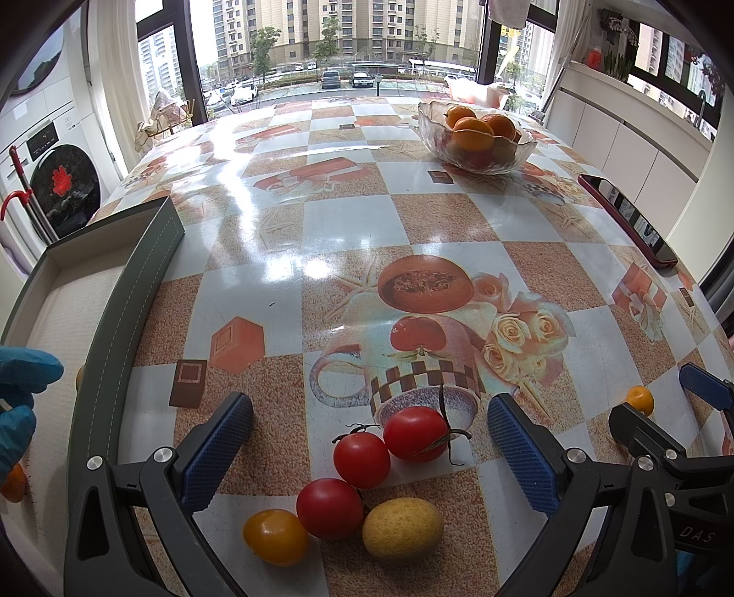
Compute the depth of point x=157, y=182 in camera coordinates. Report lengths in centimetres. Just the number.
25.6
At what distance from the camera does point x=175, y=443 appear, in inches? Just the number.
3.8
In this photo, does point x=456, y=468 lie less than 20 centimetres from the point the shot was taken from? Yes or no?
Yes.
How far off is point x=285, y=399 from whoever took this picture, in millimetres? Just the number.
114
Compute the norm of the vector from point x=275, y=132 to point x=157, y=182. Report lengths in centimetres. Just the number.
17.3
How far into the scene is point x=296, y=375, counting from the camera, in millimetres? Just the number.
121
